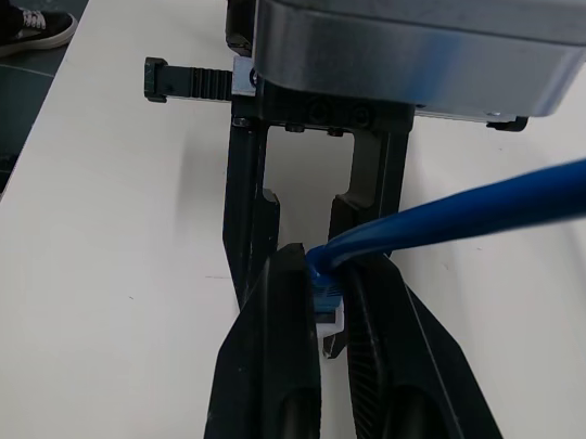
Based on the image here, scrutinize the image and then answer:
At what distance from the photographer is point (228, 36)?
0.110m

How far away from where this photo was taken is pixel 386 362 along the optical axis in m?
0.062

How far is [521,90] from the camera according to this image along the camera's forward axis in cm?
7.3

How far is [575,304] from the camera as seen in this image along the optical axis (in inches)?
6.79

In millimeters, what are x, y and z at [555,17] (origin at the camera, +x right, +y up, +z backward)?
(38, 30, -63)

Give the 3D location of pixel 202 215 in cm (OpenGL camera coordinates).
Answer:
(-3.4, 0.2, -16.2)

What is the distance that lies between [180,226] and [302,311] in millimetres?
101

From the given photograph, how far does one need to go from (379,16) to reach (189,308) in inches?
4.52

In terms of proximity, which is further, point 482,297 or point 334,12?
point 482,297

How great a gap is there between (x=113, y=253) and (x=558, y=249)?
0.178m

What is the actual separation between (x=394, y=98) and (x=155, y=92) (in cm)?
7.8

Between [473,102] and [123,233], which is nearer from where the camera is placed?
[473,102]

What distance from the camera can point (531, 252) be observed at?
0.180 meters

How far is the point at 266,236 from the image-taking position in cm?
11.7

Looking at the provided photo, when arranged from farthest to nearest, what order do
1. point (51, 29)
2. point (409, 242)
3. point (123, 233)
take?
point (51, 29)
point (123, 233)
point (409, 242)

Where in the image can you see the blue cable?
(478, 202)

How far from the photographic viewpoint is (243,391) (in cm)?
6.0

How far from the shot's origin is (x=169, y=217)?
16.0 centimetres
